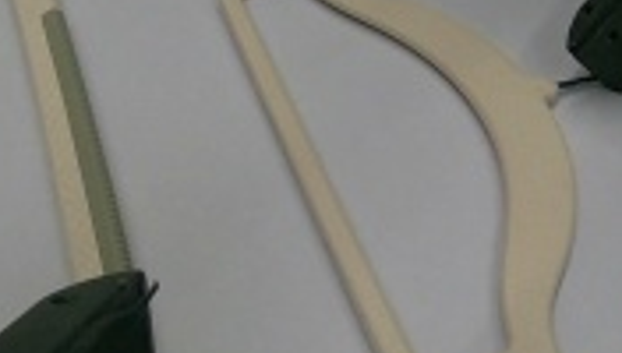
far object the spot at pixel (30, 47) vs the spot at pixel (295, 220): spot at pixel (30, 47)
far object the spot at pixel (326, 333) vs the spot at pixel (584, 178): spot at pixel (584, 178)
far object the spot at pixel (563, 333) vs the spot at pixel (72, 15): spot at pixel (72, 15)
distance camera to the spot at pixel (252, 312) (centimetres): 16.4
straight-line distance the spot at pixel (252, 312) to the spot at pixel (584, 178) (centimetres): 9.0
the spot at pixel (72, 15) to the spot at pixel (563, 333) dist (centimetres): 16.6
